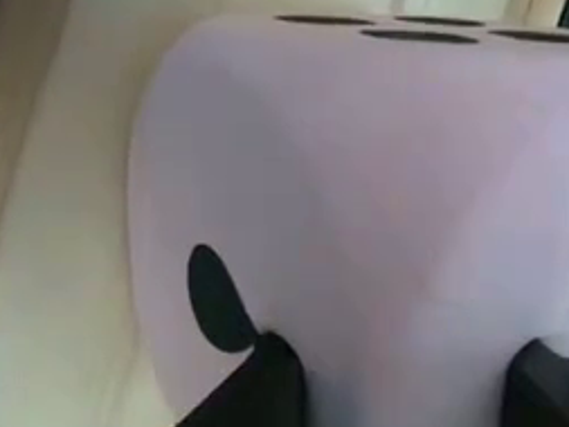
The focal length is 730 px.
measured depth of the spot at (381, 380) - 8.6 centimetres
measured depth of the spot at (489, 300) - 8.6 centimetres
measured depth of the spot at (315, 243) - 9.0 centimetres
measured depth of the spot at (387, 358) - 8.5 centimetres
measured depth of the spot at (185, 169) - 11.3 centimetres
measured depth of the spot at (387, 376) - 8.6 centimetres
